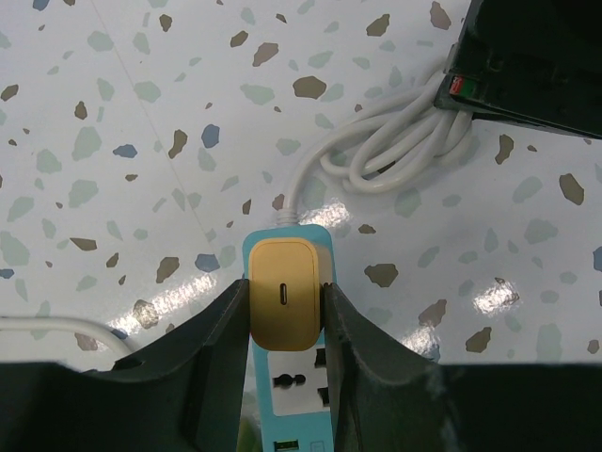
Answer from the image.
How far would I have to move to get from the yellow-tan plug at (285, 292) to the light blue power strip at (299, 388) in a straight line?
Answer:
56 mm
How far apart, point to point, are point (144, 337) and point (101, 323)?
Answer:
29 mm
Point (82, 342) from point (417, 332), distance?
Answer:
206 mm
